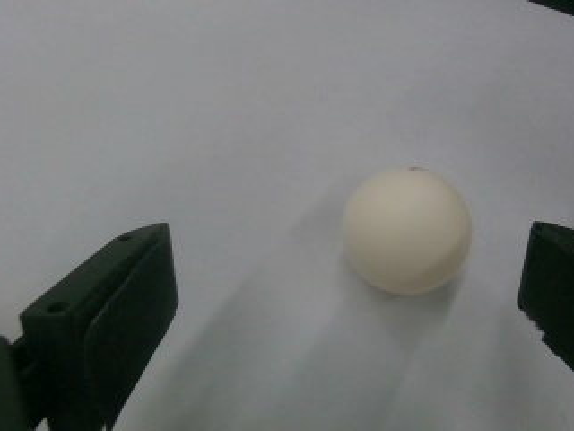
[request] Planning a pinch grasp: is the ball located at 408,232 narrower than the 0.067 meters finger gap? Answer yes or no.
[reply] yes
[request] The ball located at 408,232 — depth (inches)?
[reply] It's about 4.3 inches away.
